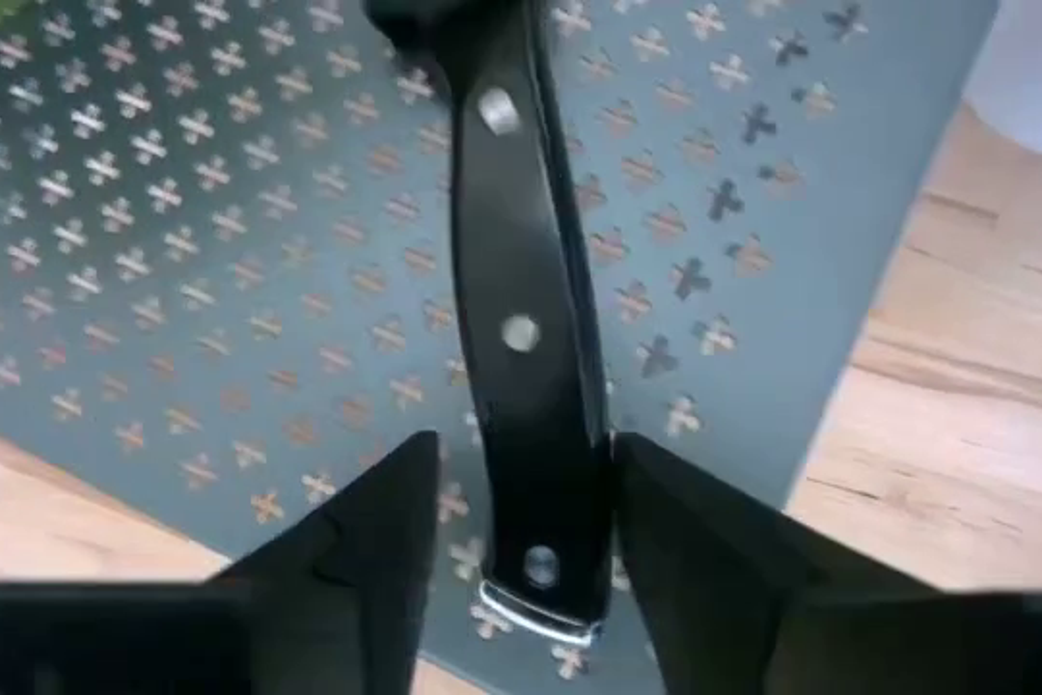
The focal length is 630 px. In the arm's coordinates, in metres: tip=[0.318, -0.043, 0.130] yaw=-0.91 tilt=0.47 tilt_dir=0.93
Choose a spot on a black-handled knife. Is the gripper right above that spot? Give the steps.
Black-handled knife: pixel (523, 331)
Where the gripper would land: (532, 458)
Offset right in the picture ~ -0.001 m
Offset up in the picture ~ 0.021 m
Picture right, in the arm's axes = (cos(yaw), sin(yaw)) = (cos(-0.91), sin(-0.91)) = (0.614, -0.790)
Picture up, in the arm's axes = (-sin(yaw), cos(yaw)) = (0.790, 0.614)
Move = offset right * picture right + offset up * picture up = -0.001 * (0.614, -0.790) + 0.021 * (0.790, 0.614) = (0.016, 0.014) m
Target = tip + move = (0.318, -0.043) + (0.016, 0.014) = (0.334, -0.029) m
Length of the move = sqrt(0.016**2 + 0.014**2) = 0.021 m
Lined up (within 0.02 m)? 0.021 >= 0.02, so no
